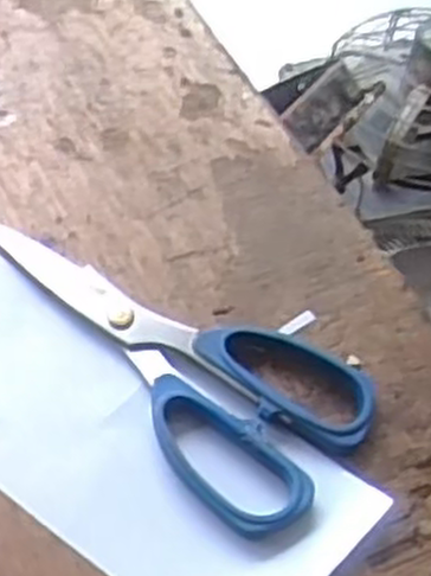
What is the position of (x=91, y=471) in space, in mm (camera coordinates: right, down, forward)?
(-49, 72, 347)

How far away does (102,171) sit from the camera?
434mm

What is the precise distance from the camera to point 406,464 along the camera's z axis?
36.6 centimetres

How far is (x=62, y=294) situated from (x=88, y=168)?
7.5 cm

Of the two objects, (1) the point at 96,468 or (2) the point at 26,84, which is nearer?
(1) the point at 96,468

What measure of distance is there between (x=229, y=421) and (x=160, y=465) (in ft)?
0.106

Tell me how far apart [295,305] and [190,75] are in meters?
0.141

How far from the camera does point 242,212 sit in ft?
1.417

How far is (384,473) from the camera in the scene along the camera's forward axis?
362mm

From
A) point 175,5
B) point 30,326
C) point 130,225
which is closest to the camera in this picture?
point 30,326

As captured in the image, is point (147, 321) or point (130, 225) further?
point (130, 225)

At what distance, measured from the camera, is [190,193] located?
1.418 ft

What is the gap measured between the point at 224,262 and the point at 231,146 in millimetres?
67

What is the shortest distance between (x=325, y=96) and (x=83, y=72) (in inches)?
25.69

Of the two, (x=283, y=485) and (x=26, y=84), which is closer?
(x=283, y=485)

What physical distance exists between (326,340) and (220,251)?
2.49 inches

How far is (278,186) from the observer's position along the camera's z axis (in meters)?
0.442

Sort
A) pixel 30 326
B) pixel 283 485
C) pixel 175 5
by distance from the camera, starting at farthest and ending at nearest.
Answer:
pixel 175 5
pixel 30 326
pixel 283 485

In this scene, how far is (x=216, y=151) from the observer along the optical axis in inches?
17.66

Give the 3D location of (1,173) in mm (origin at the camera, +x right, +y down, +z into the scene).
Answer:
(-99, -52, 425)

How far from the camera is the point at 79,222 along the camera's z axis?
41.6cm

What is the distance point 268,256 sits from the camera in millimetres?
420

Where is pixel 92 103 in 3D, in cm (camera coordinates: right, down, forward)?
(-6.0, -8.9, 45.7)
